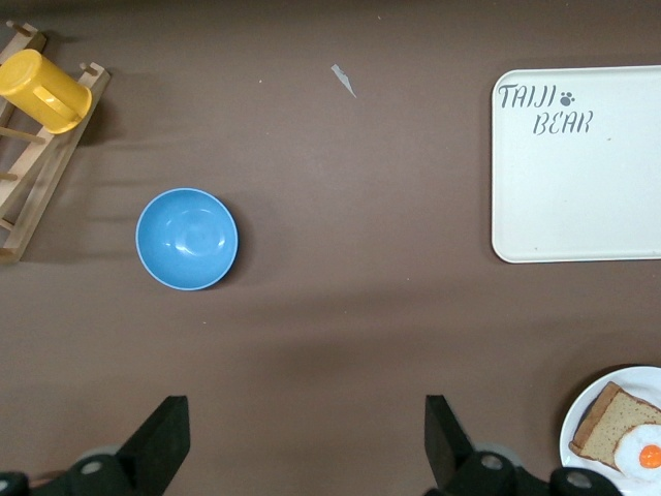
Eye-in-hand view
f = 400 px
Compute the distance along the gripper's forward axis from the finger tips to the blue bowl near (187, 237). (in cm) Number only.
40.1
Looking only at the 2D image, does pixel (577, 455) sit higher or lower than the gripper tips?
lower
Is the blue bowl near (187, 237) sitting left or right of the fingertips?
left
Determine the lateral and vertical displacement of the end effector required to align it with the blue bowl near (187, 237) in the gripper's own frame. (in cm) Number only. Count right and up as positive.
-19.6, 4.9
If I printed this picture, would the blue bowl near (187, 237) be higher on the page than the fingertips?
yes
